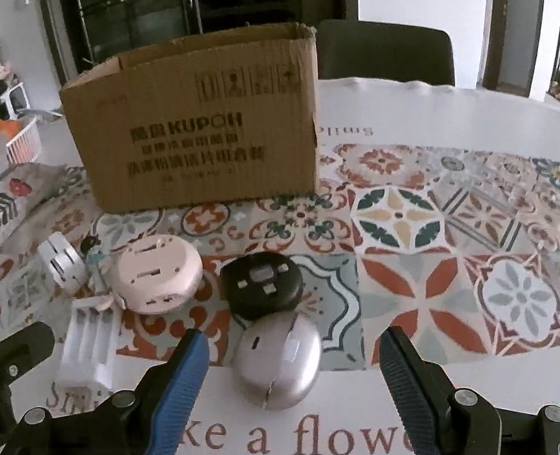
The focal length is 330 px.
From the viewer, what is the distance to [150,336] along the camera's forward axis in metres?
0.215

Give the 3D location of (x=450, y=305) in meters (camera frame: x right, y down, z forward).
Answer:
(0.124, 0.055, 0.211)

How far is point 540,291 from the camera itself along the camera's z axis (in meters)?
0.206

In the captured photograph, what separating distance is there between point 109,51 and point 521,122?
1826mm

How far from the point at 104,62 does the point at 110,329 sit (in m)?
0.291

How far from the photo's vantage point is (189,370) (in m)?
0.093

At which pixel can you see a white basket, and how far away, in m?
[22, 143], 0.458 m

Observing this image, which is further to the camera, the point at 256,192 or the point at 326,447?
the point at 256,192

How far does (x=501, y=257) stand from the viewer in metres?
0.238

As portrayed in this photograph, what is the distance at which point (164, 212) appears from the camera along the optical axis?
1.057ft

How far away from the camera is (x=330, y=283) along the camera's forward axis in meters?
0.238

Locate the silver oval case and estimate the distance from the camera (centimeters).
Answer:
[278,367], 16.3 centimeters

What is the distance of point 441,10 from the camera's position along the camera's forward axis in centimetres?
107.7

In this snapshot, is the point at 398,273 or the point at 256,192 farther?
the point at 256,192

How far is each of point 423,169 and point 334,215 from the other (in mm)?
135

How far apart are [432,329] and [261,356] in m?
0.117

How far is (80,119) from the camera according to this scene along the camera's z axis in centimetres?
24.7

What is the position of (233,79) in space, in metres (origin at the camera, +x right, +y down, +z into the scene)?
(-0.036, -0.113, 0.232)

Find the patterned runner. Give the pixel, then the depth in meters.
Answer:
[447, 276], 0.231 meters

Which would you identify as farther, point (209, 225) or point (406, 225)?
point (209, 225)
